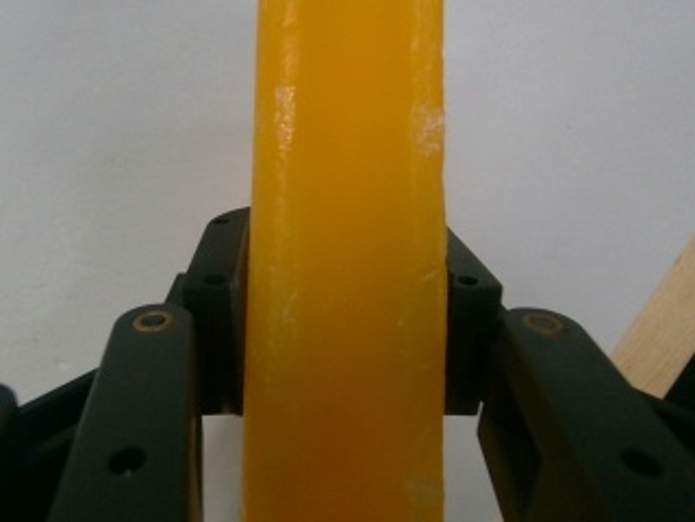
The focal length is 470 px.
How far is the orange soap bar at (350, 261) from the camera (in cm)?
7.3
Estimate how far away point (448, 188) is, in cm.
13.9
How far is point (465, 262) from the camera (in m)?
0.087
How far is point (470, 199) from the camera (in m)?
0.139
